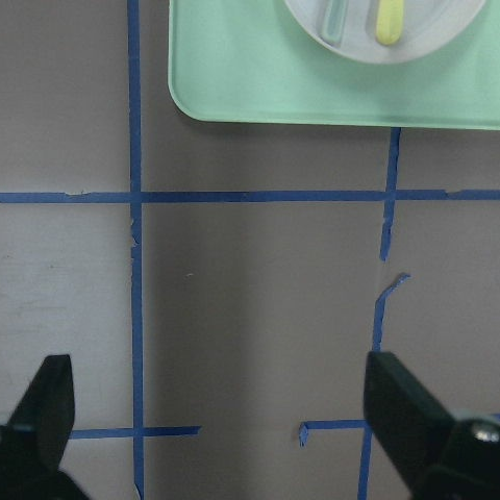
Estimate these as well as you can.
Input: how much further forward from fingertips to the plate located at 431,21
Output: Roughly 30.1 centimeters ahead of the tips.
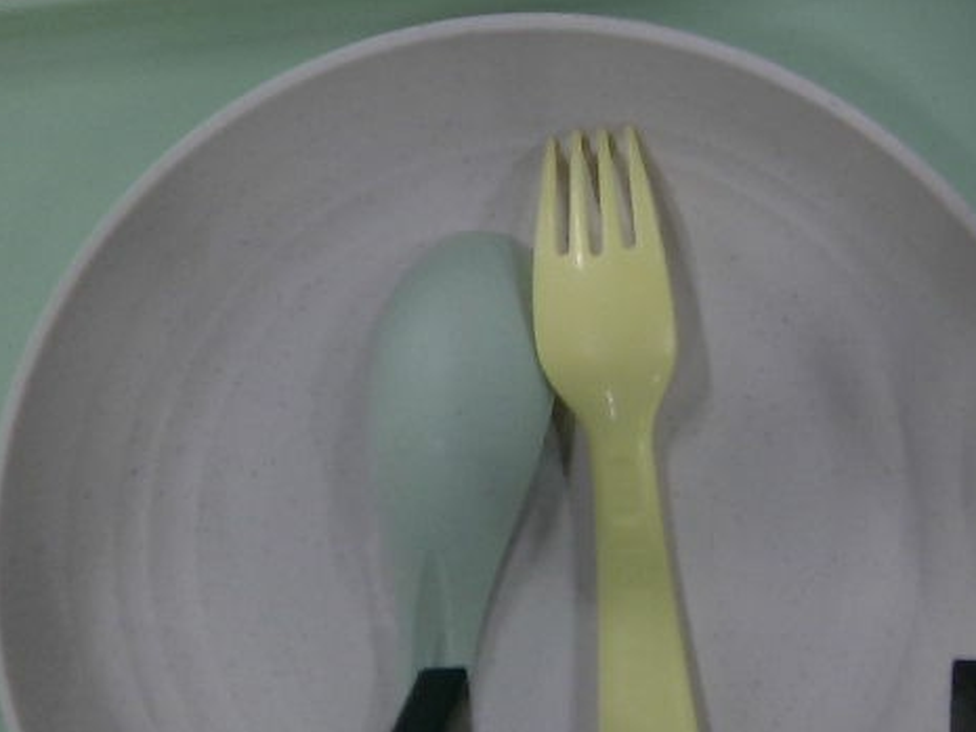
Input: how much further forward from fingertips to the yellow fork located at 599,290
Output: Roughly 2.0 centimeters ahead of the tips.
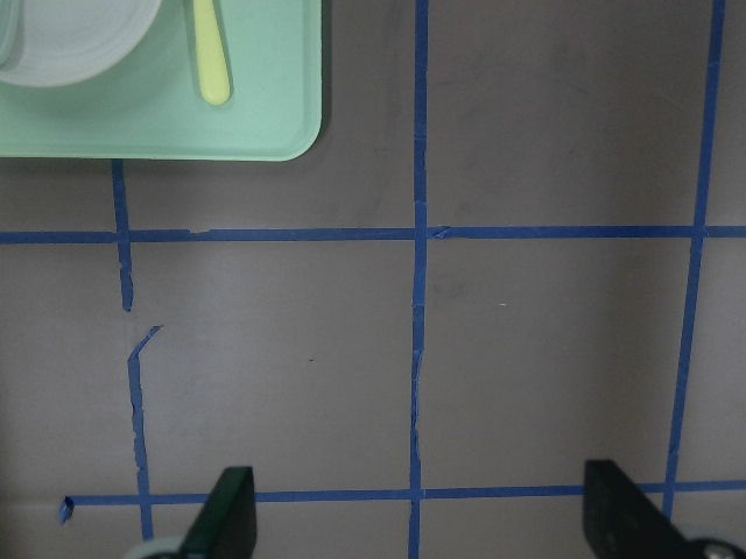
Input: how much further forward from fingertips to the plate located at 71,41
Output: Roughly 26.4 centimeters ahead of the tips.
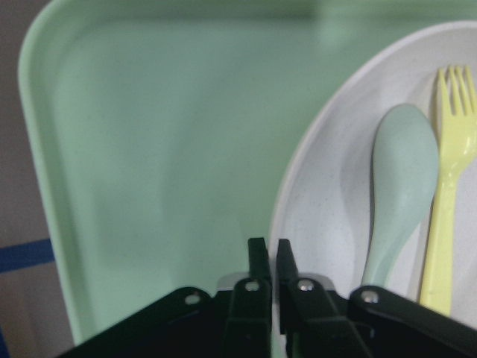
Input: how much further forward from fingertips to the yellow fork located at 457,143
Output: Roughly 2.3 centimeters ahead of the tips.
